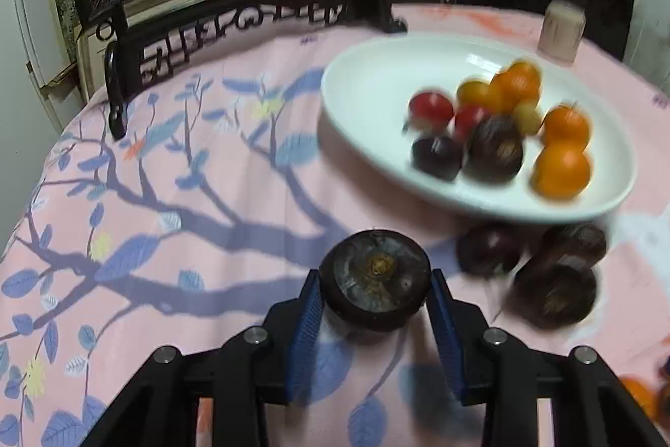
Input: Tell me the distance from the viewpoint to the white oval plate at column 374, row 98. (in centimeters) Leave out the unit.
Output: 24.6
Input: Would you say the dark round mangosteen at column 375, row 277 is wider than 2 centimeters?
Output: Yes
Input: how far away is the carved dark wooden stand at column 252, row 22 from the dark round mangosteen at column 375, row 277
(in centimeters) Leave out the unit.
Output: 37.0
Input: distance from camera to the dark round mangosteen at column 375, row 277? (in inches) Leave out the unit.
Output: 4.3
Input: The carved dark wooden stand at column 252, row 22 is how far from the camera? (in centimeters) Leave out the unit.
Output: 33.2
